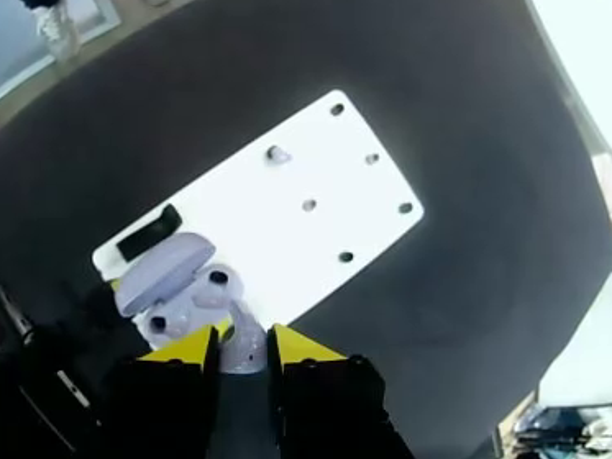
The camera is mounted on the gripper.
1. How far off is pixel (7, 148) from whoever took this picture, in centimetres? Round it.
roughly 26 cm
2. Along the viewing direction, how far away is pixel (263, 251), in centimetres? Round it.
roughly 31 cm
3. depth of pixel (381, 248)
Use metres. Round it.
roughly 0.33 m
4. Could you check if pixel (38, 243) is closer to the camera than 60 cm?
yes
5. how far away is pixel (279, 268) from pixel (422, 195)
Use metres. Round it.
roughly 0.16 m
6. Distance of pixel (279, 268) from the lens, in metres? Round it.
roughly 0.31 m
